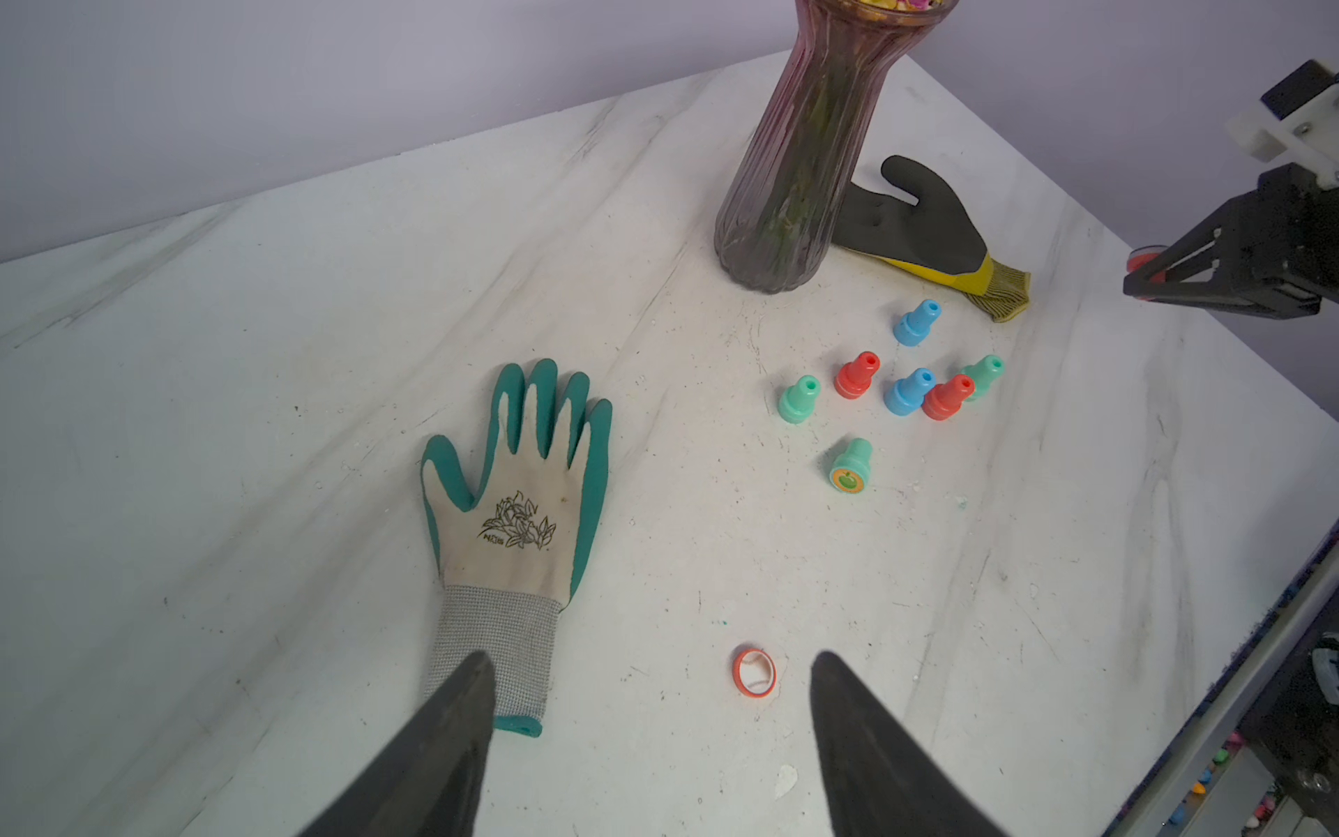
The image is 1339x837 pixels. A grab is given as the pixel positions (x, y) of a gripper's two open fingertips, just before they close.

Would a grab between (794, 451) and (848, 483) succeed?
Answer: No

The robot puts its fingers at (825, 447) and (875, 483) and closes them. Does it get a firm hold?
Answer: Yes

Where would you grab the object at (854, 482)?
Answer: [[820, 450], [875, 481]]

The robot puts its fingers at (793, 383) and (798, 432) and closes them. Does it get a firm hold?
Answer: Yes

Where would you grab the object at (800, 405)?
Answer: [[761, 403], [827, 412]]

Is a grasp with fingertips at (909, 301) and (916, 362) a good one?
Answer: Yes

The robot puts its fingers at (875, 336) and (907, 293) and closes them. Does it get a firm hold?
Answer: No

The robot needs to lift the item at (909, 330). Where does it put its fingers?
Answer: [[890, 313], [932, 348]]

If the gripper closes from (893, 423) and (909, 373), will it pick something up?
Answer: Yes

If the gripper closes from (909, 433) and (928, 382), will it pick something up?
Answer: No

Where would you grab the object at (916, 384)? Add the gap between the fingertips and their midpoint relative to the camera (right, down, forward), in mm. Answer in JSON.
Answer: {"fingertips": [[902, 369], [906, 430]], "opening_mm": 56, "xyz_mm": [205, -10, 392]}

